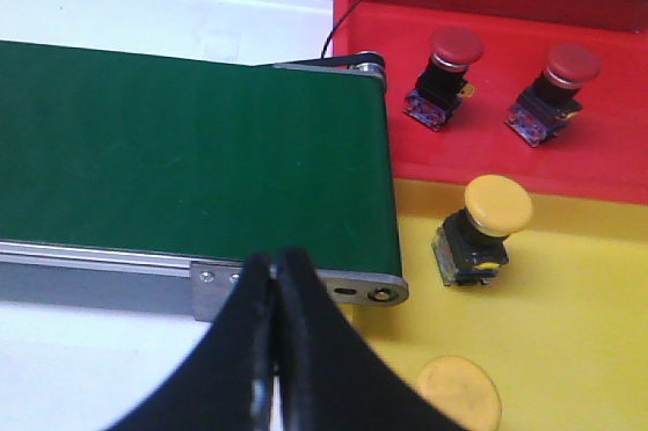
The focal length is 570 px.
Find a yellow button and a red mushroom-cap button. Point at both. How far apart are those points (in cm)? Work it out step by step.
Yellow button: at (497, 204), depth ≈ 32.0 cm
Red mushroom-cap button: at (456, 45), depth ≈ 40.7 cm
Offset in the image plane ≈ 10.3 cm
Depth offset = 40.7 - 32.0 = 8.7 cm
Distance = √(offset in the image plane² + depth offset²) = √(10.3² + 8.7²) = 13.5 cm
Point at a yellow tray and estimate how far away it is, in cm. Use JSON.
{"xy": [557, 329], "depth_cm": 35.5}
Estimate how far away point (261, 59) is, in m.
0.499
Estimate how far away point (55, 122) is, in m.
0.341
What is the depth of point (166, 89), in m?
0.366
